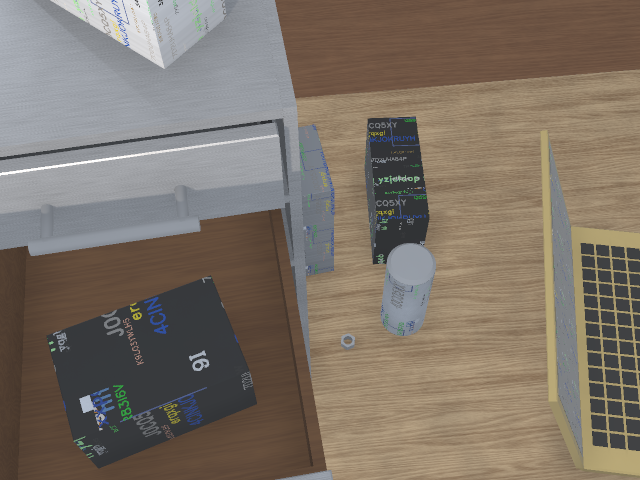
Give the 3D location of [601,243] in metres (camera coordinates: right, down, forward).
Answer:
(0.359, 0.004, 0.977)

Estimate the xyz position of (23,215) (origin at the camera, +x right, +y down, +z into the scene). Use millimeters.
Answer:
(-198, -16, 511)

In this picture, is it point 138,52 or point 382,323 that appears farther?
point 382,323

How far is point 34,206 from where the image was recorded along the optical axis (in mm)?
505

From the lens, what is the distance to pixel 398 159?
3.069 feet

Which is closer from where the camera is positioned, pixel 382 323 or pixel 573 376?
pixel 573 376

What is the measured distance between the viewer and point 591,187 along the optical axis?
40.88 inches

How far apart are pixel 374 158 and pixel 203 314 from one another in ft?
1.47

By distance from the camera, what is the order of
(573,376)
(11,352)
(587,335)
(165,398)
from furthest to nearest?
1. (587,335)
2. (573,376)
3. (11,352)
4. (165,398)

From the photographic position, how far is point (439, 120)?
3.625 feet

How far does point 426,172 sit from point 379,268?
168 mm

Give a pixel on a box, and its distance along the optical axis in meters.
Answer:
(394, 185), 0.915 meters

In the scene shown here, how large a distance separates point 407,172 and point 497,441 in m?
0.33

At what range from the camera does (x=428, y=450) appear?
84.9 centimetres

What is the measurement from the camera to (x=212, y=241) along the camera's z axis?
2.136 ft

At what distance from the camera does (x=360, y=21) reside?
2514 millimetres

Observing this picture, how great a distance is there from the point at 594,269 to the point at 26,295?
2.196ft

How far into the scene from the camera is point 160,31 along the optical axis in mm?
480
